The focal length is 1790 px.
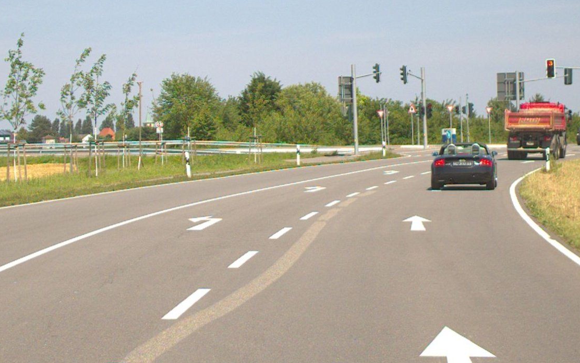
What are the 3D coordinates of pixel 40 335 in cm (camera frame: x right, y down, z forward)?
(-186, 114, 1329)

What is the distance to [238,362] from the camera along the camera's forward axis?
11708 mm

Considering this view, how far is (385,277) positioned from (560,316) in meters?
4.09

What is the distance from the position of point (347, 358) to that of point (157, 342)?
5.37ft

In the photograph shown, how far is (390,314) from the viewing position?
1489 centimetres

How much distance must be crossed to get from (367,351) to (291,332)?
1.16m

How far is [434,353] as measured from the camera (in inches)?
481

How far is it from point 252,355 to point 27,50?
5919 cm

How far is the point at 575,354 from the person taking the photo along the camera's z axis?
12.3m

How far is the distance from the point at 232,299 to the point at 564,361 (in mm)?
4870

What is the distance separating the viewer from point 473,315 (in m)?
14.9

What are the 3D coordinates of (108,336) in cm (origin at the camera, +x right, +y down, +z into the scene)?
(-135, 114, 1328)

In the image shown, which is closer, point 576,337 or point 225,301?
point 576,337

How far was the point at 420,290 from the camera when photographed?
17.2 m

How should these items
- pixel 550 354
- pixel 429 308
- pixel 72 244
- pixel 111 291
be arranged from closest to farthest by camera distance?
pixel 550 354, pixel 429 308, pixel 111 291, pixel 72 244

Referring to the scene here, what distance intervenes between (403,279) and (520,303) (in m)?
2.82

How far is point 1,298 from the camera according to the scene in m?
16.3

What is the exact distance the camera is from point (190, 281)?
18.3 metres

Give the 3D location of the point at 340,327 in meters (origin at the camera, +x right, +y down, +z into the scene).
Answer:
(0.39, 1.12, 13.85)

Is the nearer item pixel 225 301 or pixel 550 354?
pixel 550 354

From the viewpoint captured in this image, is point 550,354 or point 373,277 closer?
point 550,354

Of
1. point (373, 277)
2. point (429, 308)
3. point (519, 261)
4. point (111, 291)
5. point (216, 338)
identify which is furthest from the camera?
point (519, 261)

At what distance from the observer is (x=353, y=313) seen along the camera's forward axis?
1496cm
